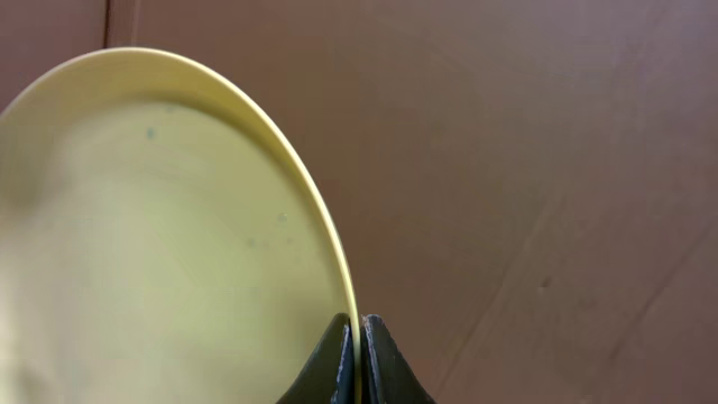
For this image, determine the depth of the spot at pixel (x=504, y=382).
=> 0.461 metres
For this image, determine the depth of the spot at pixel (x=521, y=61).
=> 0.374 metres
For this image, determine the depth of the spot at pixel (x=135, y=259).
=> 0.141 metres
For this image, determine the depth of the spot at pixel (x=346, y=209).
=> 0.485 metres
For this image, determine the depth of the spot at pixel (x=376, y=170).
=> 0.458 metres
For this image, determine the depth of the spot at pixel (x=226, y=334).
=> 0.130 metres
